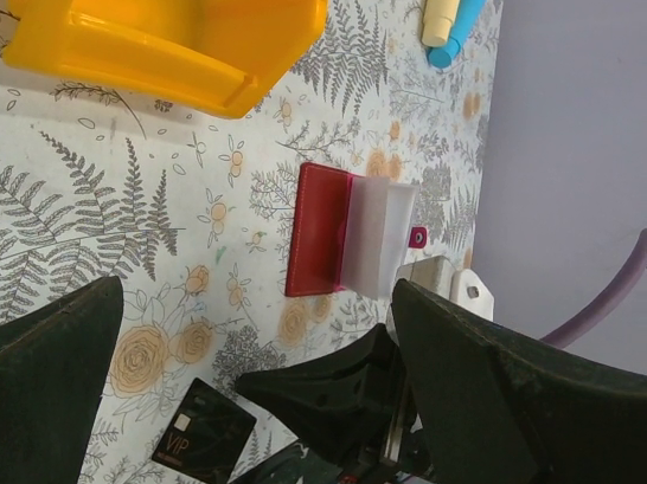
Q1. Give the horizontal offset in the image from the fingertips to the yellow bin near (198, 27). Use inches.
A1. left 1.3

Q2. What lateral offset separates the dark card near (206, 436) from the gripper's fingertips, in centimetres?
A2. left 3.5

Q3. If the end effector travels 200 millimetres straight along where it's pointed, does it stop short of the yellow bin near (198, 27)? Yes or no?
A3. No

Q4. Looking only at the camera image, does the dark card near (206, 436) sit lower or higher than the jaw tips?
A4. Lower

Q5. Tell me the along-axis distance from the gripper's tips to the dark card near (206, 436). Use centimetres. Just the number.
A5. 1.2

